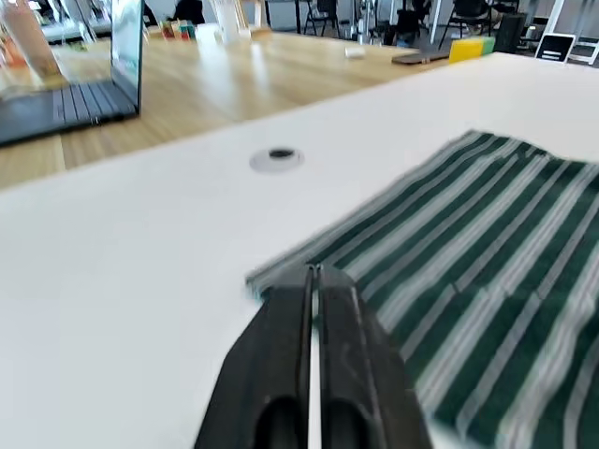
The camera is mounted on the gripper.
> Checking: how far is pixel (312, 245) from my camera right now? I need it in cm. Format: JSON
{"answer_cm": 20.8}
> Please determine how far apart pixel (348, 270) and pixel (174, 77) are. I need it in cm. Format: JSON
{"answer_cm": 61.4}
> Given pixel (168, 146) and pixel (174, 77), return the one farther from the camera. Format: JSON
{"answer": "pixel (174, 77)"}
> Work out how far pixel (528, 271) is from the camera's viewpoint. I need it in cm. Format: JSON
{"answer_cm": 18.2}
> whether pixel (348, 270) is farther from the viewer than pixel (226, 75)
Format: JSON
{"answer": false}
